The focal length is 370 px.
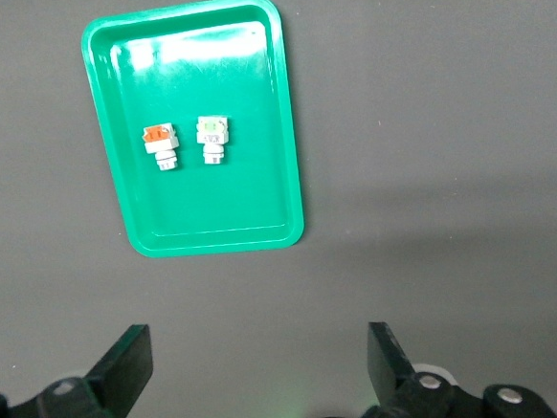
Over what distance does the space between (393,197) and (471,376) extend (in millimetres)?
335

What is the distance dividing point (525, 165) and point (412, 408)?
20.20 inches

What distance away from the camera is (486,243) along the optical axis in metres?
0.529

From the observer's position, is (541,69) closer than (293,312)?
Yes

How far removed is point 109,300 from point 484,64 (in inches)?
26.31

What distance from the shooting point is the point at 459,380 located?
0.602m

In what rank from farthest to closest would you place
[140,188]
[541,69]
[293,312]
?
1. [293,312]
2. [140,188]
3. [541,69]

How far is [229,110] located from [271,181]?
0.378 feet

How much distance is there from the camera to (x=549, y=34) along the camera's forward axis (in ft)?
1.462

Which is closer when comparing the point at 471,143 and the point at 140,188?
the point at 471,143

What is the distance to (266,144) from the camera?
20.60 inches

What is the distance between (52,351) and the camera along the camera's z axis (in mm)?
679

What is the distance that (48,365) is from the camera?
2.266 ft

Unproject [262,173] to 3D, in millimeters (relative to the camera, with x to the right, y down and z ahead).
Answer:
(-23, -51, 536)

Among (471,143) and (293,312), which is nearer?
(471,143)

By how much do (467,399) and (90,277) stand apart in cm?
64.0

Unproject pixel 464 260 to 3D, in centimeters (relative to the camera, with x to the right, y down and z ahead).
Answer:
(27.5, 7.6, 54.1)

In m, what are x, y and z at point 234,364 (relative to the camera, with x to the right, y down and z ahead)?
(-0.075, 0.270, 0.643)

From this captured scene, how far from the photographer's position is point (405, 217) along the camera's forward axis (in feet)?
1.746

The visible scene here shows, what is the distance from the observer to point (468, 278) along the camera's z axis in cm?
54.8

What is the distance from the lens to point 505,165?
0.495 metres

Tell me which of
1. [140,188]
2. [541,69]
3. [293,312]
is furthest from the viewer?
[293,312]

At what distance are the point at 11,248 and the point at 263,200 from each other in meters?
0.439
